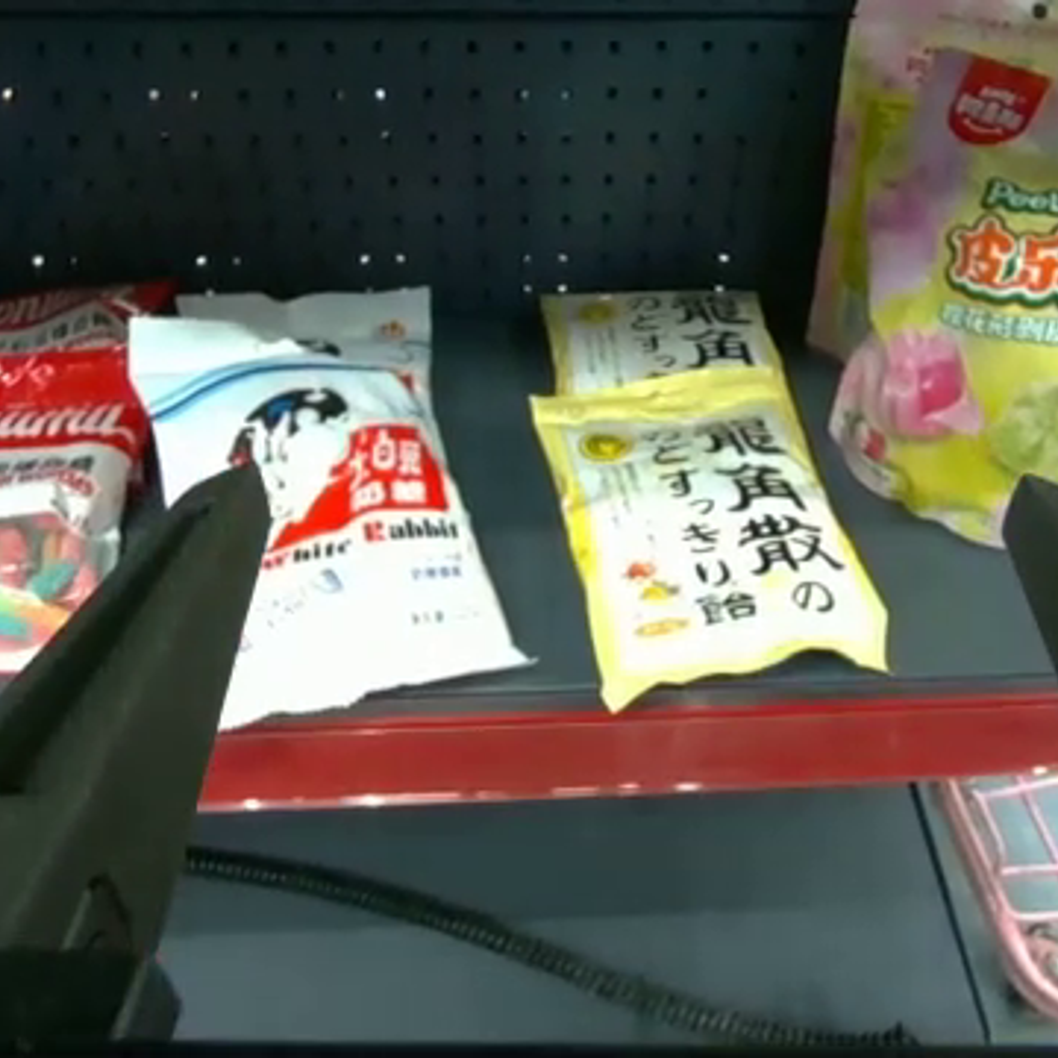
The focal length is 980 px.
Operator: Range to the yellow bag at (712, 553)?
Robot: The depth is 15.7 in.
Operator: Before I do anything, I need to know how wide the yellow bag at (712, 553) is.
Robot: It measures about 4.4 in.
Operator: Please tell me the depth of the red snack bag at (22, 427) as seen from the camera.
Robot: It's about 16.5 in away.
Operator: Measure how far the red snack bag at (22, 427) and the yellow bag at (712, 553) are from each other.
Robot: About 11.8 in apart.
